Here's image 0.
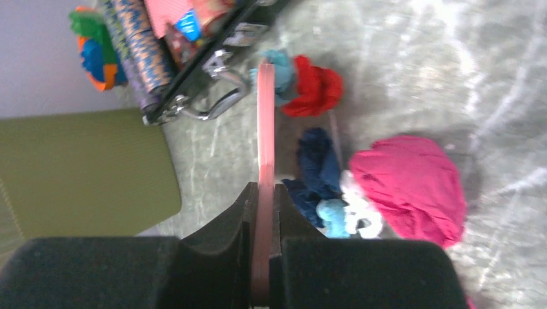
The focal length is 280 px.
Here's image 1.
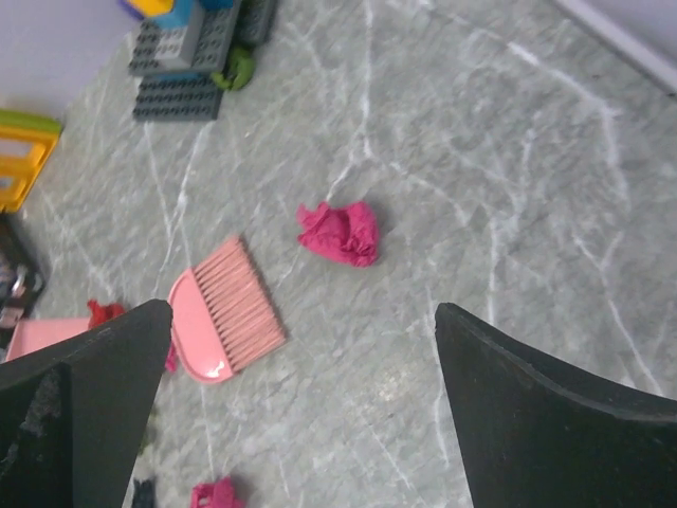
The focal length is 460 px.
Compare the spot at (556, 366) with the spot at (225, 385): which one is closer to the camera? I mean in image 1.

That's the spot at (556, 366).

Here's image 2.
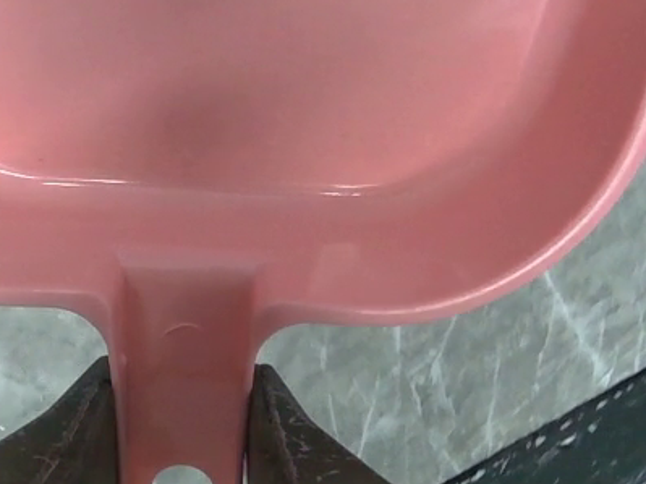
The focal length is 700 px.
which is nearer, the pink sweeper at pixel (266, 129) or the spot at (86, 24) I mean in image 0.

Looks like the pink sweeper at pixel (266, 129).

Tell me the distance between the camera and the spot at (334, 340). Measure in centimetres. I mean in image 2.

The spot at (334, 340) sits about 31.1 cm away.

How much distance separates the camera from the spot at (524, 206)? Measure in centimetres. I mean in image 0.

About 14.9 cm.

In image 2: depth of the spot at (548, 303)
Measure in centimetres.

That's 35.2 cm.

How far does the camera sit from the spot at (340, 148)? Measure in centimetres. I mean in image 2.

It's about 13.5 cm away.

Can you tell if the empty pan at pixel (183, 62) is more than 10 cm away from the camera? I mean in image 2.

yep

